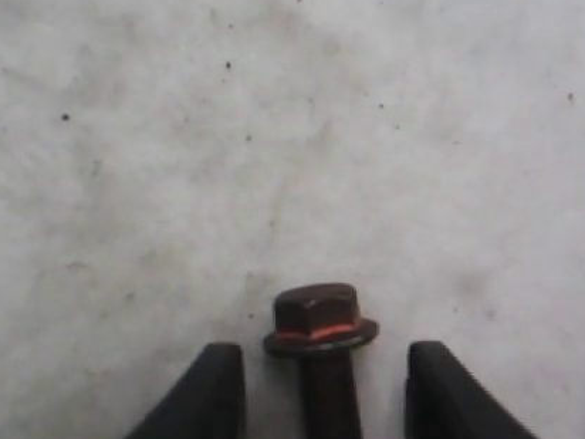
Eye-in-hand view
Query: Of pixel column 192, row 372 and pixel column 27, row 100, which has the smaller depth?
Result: pixel column 192, row 372
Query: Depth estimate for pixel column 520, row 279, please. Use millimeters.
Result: 140
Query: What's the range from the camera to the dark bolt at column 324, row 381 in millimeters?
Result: 116
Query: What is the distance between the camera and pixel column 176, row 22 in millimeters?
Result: 130
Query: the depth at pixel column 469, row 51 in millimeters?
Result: 140
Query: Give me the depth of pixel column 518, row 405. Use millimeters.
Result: 139
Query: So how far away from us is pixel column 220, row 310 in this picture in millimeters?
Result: 129
